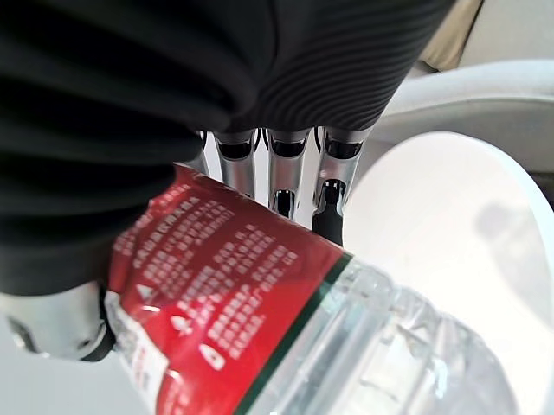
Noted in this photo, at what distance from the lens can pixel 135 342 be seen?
0.07 m

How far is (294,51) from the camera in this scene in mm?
50

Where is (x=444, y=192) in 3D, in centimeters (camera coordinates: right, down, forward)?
(21.7, -3.3, 32.6)

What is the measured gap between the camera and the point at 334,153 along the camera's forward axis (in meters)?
0.12

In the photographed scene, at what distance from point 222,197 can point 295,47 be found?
0.05m

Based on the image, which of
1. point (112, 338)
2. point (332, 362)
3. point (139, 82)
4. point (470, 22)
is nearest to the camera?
point (139, 82)

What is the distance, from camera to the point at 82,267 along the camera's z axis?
2.50 inches

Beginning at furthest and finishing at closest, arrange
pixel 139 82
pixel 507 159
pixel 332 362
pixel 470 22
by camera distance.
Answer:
pixel 470 22
pixel 507 159
pixel 332 362
pixel 139 82

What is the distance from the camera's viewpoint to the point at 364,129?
0.09m

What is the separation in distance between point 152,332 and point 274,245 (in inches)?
1.56

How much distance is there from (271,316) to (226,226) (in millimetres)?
29

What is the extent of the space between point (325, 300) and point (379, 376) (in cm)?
2.0

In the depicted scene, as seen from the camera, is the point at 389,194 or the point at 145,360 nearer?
the point at 145,360

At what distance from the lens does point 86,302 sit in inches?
2.85

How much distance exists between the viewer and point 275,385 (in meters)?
0.06

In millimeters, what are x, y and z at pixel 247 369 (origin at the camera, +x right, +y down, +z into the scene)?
(-5, 35, 61)

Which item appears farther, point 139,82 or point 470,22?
point 470,22

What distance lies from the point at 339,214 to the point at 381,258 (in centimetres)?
32.7

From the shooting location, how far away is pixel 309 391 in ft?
0.20

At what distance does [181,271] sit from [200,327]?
0.02 metres

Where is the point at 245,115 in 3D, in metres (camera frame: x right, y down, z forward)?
(-0.006, -0.027, 0.068)

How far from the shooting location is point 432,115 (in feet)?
1.43
